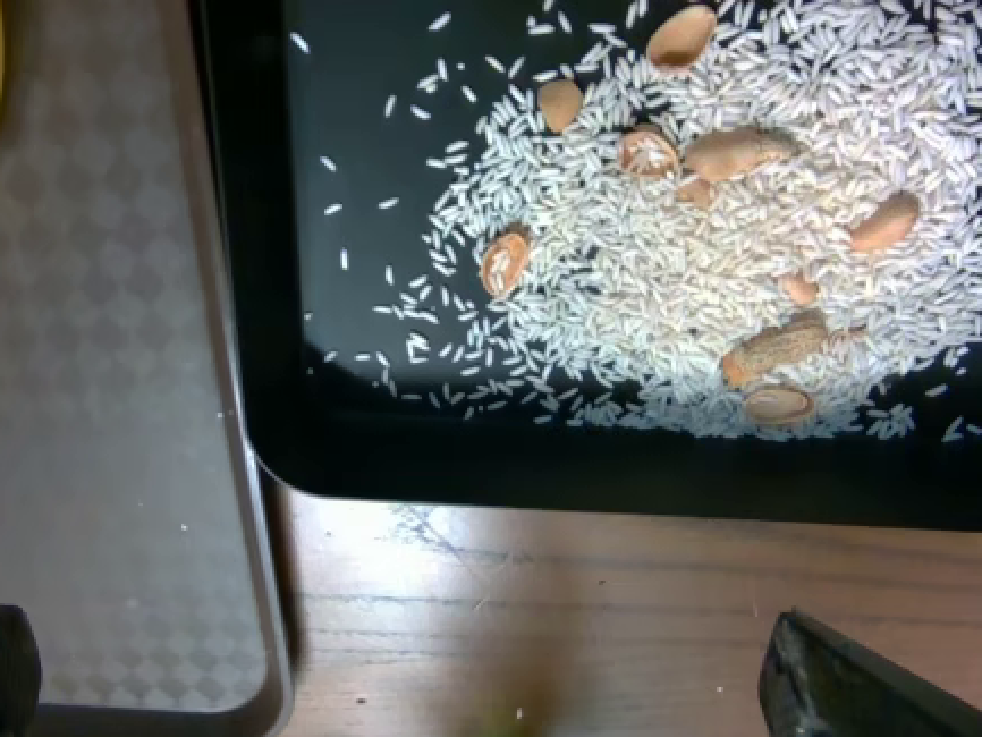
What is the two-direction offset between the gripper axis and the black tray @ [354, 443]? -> left 0.5 inches, then down 1.9 inches
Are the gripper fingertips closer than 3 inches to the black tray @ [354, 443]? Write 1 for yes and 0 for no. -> 0
